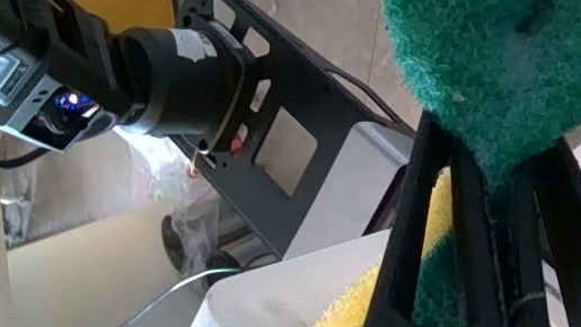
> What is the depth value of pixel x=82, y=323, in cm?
196.7 centimetres
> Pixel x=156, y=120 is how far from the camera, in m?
0.588 metres
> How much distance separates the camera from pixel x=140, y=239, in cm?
223.2 centimetres
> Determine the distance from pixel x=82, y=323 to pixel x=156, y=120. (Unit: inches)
59.2 inches
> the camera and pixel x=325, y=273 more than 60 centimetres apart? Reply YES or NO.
NO
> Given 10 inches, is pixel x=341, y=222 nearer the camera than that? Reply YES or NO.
NO
